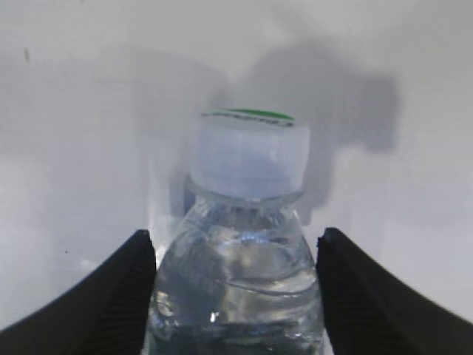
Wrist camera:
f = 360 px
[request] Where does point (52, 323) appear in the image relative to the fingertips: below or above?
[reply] Below.
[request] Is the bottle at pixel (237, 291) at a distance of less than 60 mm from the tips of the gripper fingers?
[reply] Yes.
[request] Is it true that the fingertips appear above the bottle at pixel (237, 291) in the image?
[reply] Yes.
